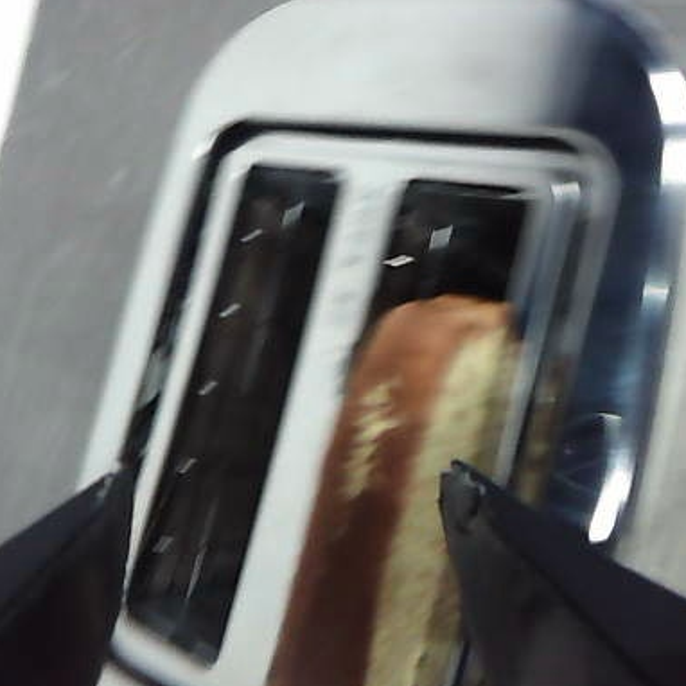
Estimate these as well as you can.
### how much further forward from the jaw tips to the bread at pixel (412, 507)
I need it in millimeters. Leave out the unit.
14

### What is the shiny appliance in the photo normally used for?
Toasting bread

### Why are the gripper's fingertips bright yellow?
The gripper's fingertips aren't yellow; they are black.

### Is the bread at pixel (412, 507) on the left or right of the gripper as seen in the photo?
right

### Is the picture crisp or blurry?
Somewhat blurry

